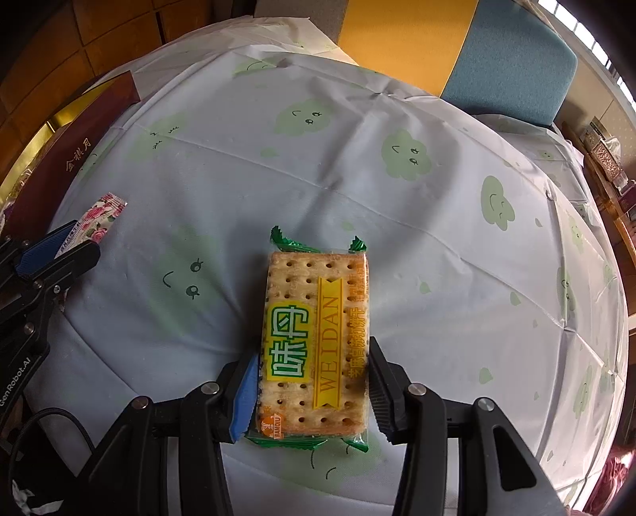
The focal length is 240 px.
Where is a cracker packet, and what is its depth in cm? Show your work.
Pixel: (312, 380)
Edge pixels: (262, 335), (367, 347)
Size in pixels = √((367 - 262)² + (347 - 335)²) = 106 px
Physical size ≈ 4.6 cm
Depth = focal length · physical size / size in pixels = 240 · 4.6 / 106 = 10.4 cm
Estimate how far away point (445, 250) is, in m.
0.15
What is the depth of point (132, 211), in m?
0.14
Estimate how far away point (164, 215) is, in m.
0.14
